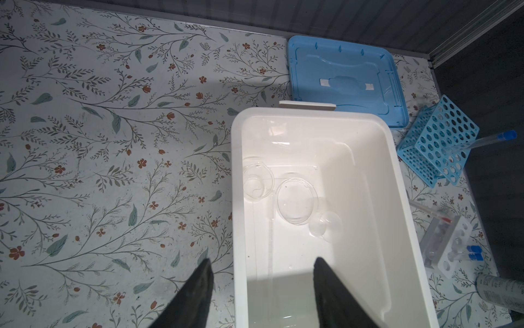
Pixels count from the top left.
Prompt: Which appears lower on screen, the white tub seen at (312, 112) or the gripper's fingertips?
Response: the gripper's fingertips

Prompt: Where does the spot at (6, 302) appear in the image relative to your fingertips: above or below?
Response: below

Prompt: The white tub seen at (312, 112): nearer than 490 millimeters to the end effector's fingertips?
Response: yes

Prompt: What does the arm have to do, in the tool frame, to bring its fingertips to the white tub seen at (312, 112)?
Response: 71 millimeters to the right, 34 millimeters up and 193 millimeters forward

